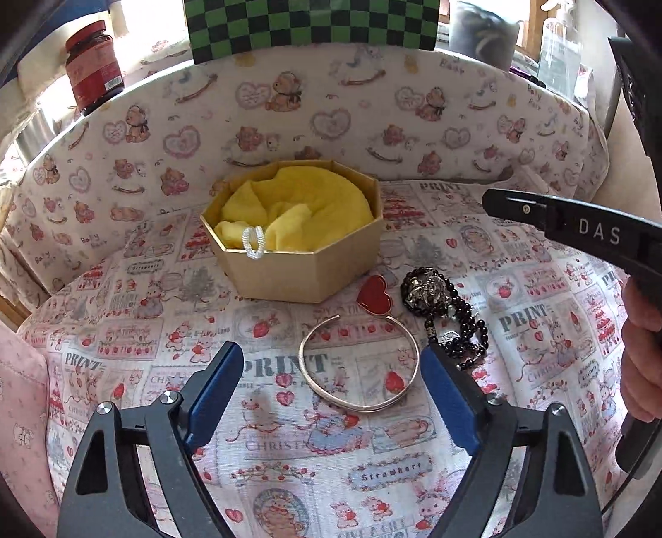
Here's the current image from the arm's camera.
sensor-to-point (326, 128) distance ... 0.196 m
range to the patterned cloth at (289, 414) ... 0.115 m
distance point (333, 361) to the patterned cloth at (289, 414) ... 0.038 m
